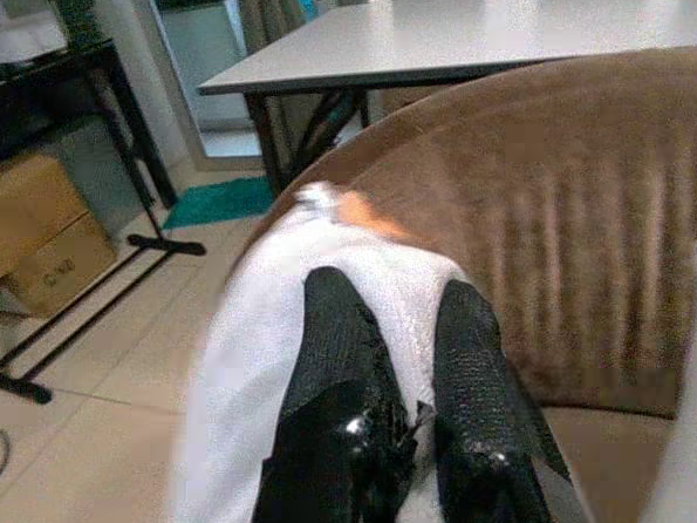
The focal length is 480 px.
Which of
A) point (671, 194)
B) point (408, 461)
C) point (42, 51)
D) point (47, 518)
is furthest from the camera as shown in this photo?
point (42, 51)

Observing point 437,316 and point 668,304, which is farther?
point 668,304

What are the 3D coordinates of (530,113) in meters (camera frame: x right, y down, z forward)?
(0.189, -0.155, 0.490)

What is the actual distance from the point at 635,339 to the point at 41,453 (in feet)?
3.960

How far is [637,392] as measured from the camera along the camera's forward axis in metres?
0.524

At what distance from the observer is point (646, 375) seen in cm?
50.9

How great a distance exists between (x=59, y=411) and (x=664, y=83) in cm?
135.5

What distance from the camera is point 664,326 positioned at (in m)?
0.480

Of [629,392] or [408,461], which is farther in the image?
[629,392]

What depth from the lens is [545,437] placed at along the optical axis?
0.196 ft

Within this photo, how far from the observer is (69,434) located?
1119mm

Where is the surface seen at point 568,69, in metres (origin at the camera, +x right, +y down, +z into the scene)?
(0.238, -0.207, 0.506)

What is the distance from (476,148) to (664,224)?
7.77 inches

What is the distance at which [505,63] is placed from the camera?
0.591m

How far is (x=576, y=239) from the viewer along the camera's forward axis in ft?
1.585

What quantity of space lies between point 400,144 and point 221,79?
16.60 inches

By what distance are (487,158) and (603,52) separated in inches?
8.69

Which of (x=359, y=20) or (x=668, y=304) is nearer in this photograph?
(x=668, y=304)

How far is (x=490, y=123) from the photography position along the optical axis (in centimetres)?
49.7

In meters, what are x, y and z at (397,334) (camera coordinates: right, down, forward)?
(0.007, 0.011, 0.071)

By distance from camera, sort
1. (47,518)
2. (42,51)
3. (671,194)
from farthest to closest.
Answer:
(42,51) → (47,518) → (671,194)

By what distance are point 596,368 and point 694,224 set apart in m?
0.177

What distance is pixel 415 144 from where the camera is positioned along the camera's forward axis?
503 mm
